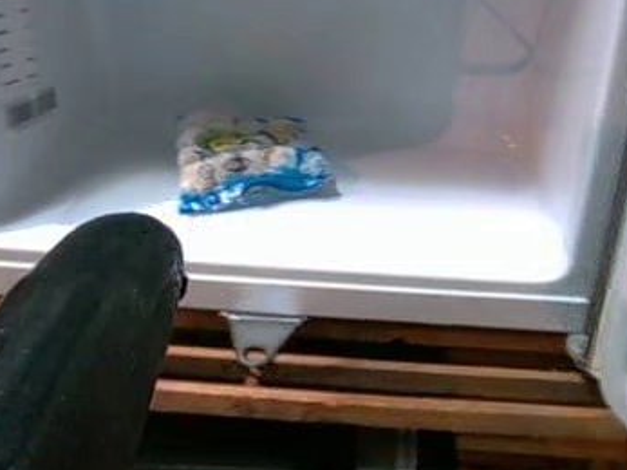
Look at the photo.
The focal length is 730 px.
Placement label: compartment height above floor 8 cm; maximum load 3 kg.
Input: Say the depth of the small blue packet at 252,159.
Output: 19.7 inches, roughly.
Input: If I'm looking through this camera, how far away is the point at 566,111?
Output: Depth: 16.2 inches.
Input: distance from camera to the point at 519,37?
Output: 21.3 inches, roughly.
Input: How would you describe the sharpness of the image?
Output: Somewhat blurry.
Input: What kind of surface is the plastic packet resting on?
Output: The packet is resting on the smooth white floor of an open, box-like compartment.
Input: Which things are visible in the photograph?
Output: A plastic packet with blue on it, a white compartment, a metal bracket with a hole, wooden slats and a dark rounded gripper finger are visible.
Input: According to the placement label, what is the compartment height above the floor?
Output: The compartment height above the floor is 8 cm.
